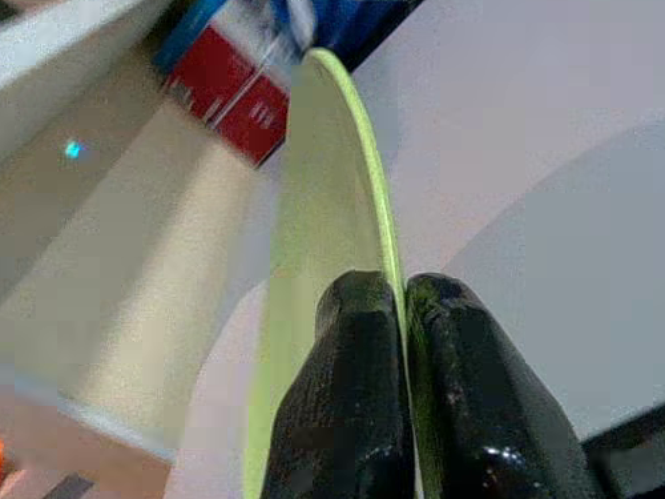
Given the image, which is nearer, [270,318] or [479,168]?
[270,318]

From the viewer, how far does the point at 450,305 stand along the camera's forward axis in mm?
78

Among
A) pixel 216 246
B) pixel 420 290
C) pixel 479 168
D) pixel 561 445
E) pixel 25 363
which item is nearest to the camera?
pixel 561 445

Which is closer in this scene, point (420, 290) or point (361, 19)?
point (420, 290)

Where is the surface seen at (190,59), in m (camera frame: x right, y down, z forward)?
(-0.219, -0.295, 0.842)

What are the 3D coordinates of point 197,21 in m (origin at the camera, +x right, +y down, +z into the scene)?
(-0.206, -0.348, 0.831)

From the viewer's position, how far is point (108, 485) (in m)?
0.520

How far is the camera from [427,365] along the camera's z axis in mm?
73

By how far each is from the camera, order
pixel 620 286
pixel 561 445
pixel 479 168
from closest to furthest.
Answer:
pixel 561 445, pixel 620 286, pixel 479 168

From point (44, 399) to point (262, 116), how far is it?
0.544m

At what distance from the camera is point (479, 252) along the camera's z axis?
0.291 meters

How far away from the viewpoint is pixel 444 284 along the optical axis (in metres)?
0.086

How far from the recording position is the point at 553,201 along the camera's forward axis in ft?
0.880

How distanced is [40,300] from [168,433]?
0.580ft

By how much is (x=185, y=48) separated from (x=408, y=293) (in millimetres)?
856

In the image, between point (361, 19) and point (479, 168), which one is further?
point (361, 19)

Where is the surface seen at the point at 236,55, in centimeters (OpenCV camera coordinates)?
(-14.7, -29.6, 82.7)

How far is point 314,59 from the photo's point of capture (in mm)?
164

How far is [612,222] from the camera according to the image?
231mm

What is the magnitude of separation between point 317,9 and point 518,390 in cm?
83.8

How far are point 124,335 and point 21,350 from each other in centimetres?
10.4

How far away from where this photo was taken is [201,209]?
0.792 m

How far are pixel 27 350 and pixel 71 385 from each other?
0.048 m
